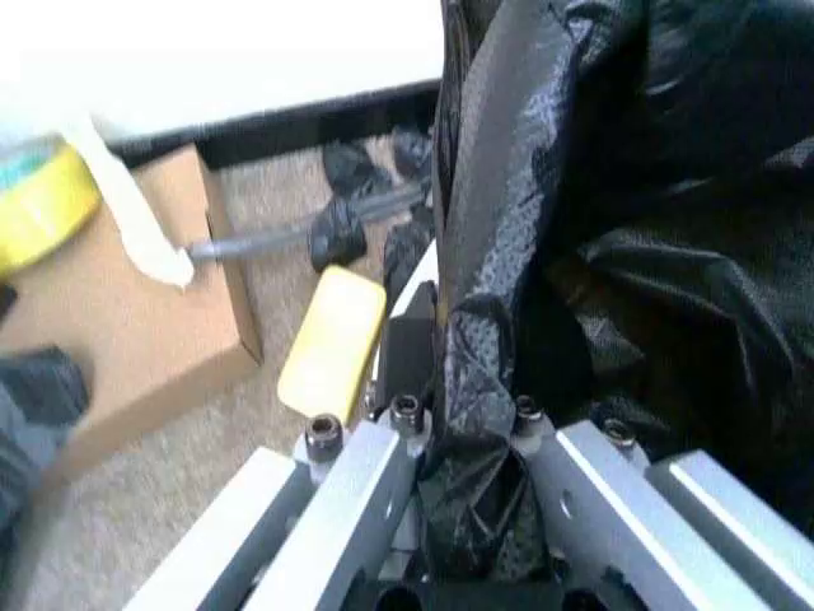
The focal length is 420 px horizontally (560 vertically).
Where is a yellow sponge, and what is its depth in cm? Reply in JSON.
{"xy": [323, 369], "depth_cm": 38.4}
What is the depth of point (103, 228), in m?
0.390
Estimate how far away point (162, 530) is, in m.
0.355
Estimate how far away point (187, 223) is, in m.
0.394
